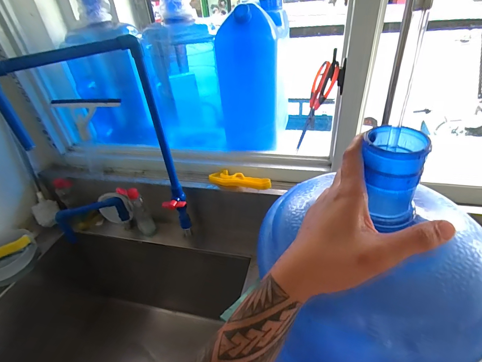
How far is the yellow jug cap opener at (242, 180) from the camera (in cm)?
75.2
